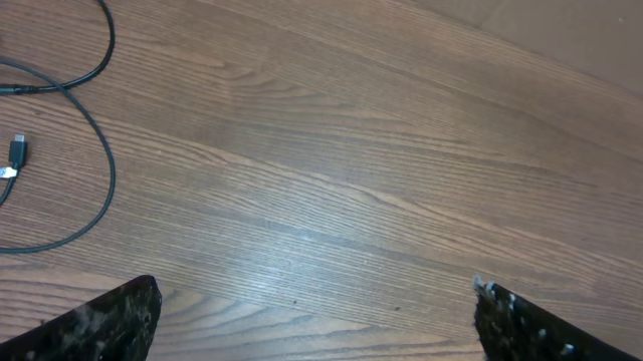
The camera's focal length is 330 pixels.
Should the hand be moved left or right to match up with the small plug located at x=15, y=156?
Options: left | right
Answer:
left
Robot, how far forward along the tool axis is the small plug located at x=15, y=156 from your fingertips?
Options: 1010 mm | 474 mm | 223 mm | 2150 mm
Answer:
223 mm
